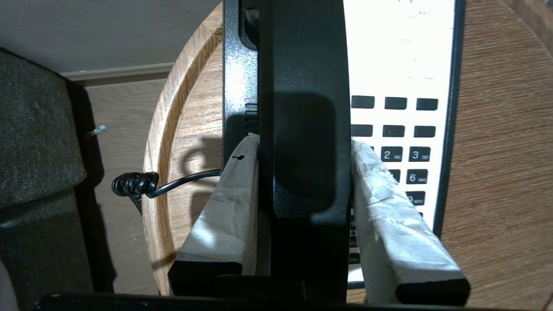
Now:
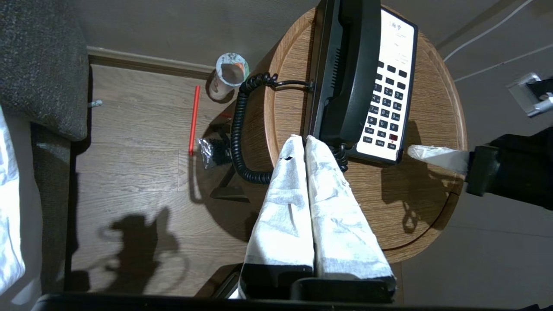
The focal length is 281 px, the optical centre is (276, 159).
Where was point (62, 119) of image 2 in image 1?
[15, 193]
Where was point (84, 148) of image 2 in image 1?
[98, 180]
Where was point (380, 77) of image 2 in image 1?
[368, 132]
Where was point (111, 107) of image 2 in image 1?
[115, 130]
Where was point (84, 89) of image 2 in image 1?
[61, 133]
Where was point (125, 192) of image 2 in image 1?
hidden
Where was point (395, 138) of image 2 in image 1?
hidden
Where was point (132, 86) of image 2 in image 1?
[131, 101]
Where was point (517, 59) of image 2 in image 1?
out of view
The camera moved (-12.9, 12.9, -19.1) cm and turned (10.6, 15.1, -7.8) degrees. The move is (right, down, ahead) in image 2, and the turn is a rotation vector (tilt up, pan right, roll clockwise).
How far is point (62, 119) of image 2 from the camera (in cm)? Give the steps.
Same point in image 1: (15, 193)
Lens distortion: small
Corrected for the turn = (15, 193) rotated by (-10.6, -15.1, 7.8) degrees = (-197, 213)
Parallax in x = -197 - 62 = -259 px
Pixels from centre = -197 - 276 = -473 px
Depth = (focal length · move right - pixels from centre · move ahead) / parallax = (281 · (-12.9) - (-473) · (-19.1)) / (-259) = (-3624.9 - 9034.3) / (-259) = -12659.2 / (-259) = 48.9 cm
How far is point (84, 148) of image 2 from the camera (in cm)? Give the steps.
Same point in image 1: (98, 180)
Lens distortion: small
Corrected for the turn = (98, 180) rotated by (-10.6, -15.1, 7.8) degrees = (-43, 208)
Parallax in x = -43 - 84 = -127 px
Pixels from centre = -43 - 276 = -319 px
Depth = (focal length · move right - pixels from centre · move ahead) / parallax = (281 · (-12.9) - (-319) · (-19.1)) / (-127) = (-3624.9 - 6092.9) / (-127) = -9717.8 / (-127) = 76.5 cm
